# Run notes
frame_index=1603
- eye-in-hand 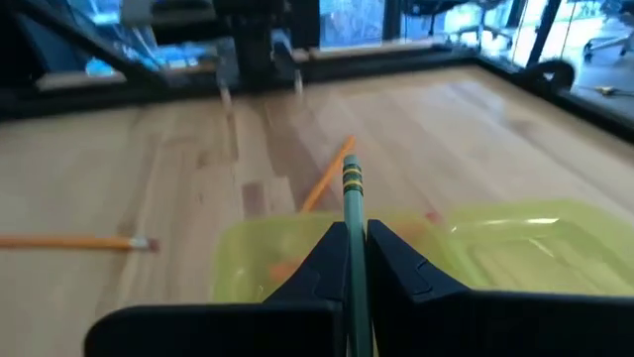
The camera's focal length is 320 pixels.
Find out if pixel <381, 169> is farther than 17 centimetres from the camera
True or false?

True.

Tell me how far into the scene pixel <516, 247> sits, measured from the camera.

24 centimetres.

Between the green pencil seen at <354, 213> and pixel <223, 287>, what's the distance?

15 centimetres.

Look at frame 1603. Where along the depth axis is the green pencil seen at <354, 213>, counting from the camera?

11 centimetres.

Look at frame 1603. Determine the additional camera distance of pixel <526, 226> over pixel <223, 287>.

4 centimetres.

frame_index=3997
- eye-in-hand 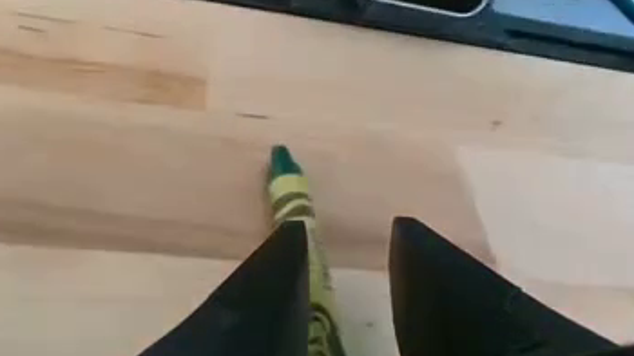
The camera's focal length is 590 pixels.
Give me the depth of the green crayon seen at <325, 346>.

11 centimetres.

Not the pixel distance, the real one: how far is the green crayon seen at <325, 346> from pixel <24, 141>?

8 centimetres.

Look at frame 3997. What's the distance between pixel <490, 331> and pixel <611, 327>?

9 centimetres.

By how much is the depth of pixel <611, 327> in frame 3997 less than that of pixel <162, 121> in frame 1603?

28 centimetres.

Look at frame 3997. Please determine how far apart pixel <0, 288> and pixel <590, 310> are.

13 centimetres.

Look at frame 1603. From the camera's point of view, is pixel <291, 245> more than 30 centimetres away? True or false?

False.

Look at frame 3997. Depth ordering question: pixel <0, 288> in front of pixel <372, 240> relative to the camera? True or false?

True.

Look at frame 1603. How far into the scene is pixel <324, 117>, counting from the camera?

41 centimetres.

